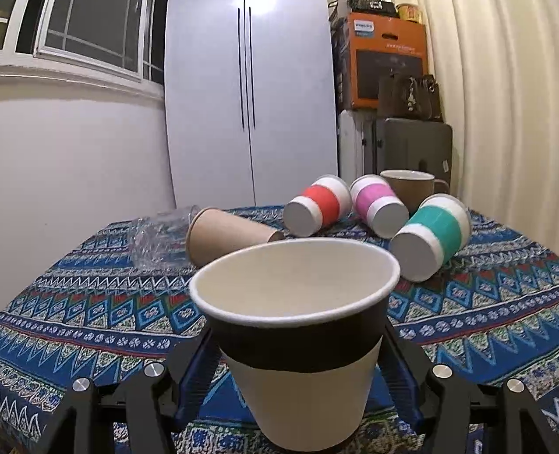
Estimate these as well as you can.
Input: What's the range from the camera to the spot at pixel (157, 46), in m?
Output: 1.261m.
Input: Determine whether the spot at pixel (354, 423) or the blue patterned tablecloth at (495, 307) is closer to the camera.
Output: The spot at pixel (354, 423).
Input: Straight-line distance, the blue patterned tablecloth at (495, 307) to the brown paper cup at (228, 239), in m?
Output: 0.259m.
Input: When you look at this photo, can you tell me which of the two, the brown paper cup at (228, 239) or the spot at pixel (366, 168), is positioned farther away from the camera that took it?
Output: The spot at pixel (366, 168).
